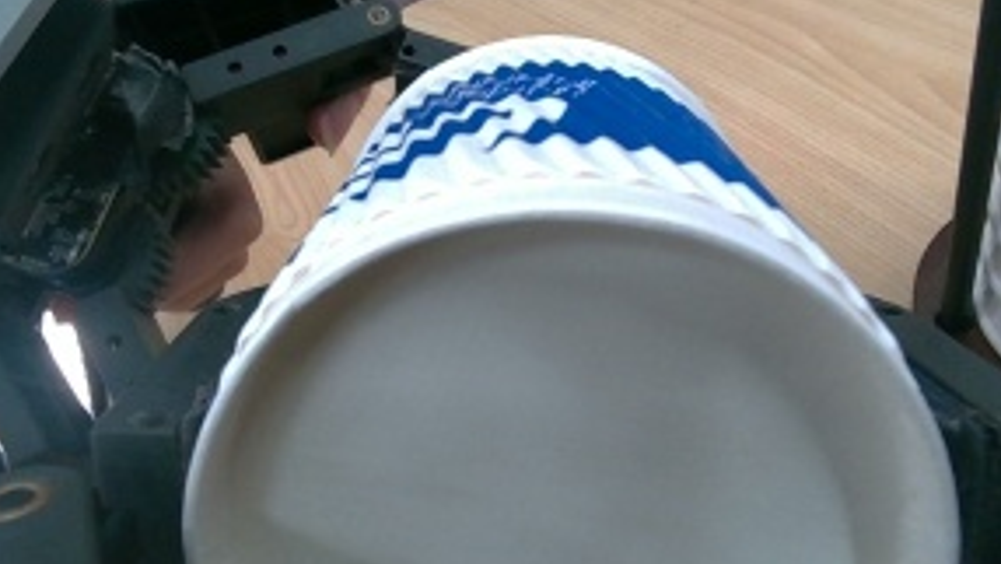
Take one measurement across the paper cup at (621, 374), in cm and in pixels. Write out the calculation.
Real size ≈ 5.1 cm
Opposite edges: (225, 374), (908, 374)
Apparent size = 908 − 225 = 683 px
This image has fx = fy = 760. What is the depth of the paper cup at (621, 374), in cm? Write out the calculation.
Depth = focal length × real size / apparent size = 760 × 5.1 / 683 = 5.7 cm
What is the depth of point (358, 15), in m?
0.16
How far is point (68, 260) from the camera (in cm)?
14.0
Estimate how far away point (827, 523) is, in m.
0.06
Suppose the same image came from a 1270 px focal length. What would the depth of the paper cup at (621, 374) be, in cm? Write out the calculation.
Depth = focal length × real size / apparent size = 1270 × 5.1 / 683 = 9.5 cm
